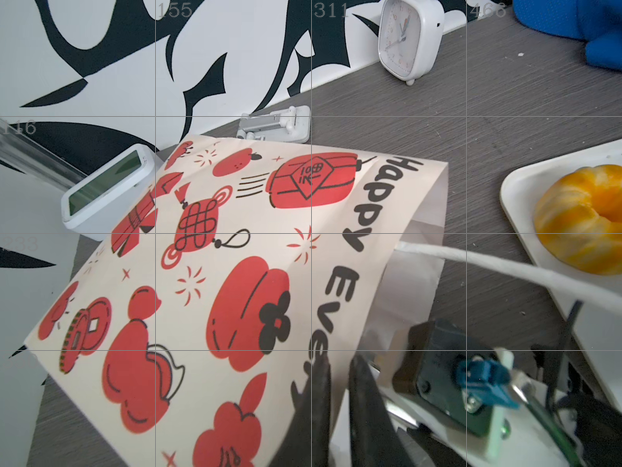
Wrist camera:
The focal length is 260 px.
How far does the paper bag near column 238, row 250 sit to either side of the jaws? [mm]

left: 57

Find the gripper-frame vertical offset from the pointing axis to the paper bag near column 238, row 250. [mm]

up: 5

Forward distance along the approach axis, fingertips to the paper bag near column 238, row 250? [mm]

71

